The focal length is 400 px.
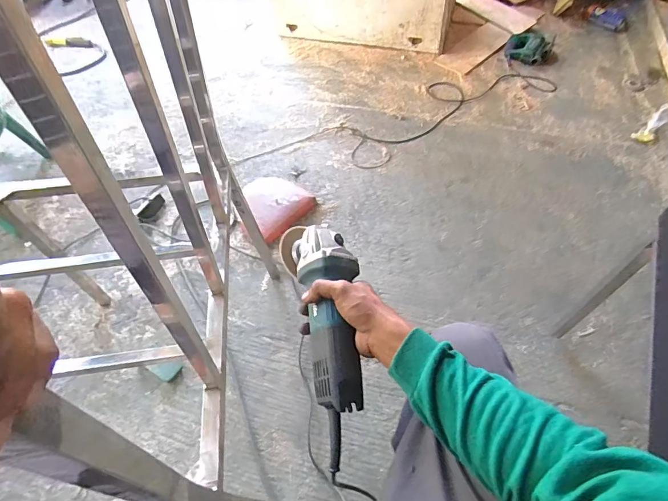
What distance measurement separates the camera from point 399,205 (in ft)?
4.576

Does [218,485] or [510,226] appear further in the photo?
[510,226]

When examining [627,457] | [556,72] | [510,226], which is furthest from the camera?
[556,72]

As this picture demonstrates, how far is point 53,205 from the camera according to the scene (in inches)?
58.89

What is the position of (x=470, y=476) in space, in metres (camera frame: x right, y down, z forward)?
(0.140, 0.231, 0.403)

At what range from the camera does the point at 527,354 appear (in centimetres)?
104.3

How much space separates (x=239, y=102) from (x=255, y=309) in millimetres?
1061

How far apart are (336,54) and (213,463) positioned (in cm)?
201.9

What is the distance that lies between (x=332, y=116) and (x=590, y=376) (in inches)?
52.70

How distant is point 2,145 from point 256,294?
1449mm

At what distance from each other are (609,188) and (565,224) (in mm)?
288

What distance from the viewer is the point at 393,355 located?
0.460 m

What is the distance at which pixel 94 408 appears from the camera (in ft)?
3.460

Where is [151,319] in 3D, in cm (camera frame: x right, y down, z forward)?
(-53.5, 20.2, 120.7)

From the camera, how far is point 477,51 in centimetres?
200.8

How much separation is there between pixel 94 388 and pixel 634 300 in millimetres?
1505

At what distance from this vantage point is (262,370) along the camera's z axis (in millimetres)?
1069

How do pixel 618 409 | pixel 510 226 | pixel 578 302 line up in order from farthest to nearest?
1. pixel 510 226
2. pixel 578 302
3. pixel 618 409

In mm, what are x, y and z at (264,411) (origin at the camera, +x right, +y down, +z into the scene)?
(-171, 402, 1015)

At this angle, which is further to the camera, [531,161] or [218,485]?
[531,161]

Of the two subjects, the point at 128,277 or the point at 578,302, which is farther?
the point at 128,277

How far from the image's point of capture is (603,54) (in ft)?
6.682

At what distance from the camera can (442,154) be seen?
5.097 ft
